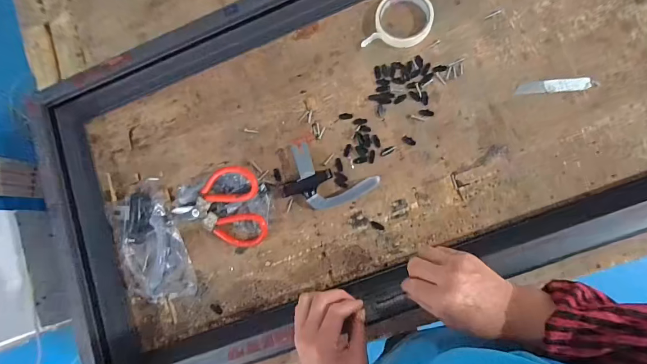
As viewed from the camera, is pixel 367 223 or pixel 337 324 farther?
pixel 367 223

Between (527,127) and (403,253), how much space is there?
0.890ft

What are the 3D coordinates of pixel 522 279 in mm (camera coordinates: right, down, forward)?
(294, 144, 473)

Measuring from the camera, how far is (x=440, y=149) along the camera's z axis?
1.672ft

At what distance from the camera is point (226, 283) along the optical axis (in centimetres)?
53.4

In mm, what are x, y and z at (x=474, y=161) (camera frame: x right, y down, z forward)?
(235, -32, 500)

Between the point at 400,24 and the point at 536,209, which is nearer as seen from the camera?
the point at 536,209

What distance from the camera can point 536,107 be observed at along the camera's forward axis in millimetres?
495

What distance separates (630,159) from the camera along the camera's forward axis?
18.34 inches

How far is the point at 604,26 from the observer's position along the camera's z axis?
493 mm

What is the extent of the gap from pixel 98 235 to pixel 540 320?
0.667 metres

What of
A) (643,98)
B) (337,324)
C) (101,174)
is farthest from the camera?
(101,174)

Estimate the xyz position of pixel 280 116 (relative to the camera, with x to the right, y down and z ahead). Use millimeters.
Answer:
(-74, -113, 556)

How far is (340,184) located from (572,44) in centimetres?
42.0

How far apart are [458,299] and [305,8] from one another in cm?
50.7

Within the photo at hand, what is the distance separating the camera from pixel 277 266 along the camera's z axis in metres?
0.524

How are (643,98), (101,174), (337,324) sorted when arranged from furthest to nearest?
(101,174) > (643,98) > (337,324)

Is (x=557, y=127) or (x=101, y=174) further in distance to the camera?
(x=101, y=174)

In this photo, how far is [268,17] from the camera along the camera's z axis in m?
0.544

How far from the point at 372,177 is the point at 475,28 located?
0.293 metres

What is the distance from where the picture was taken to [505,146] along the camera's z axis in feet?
1.613

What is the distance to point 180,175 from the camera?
1.840 feet

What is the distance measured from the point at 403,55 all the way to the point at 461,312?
399mm
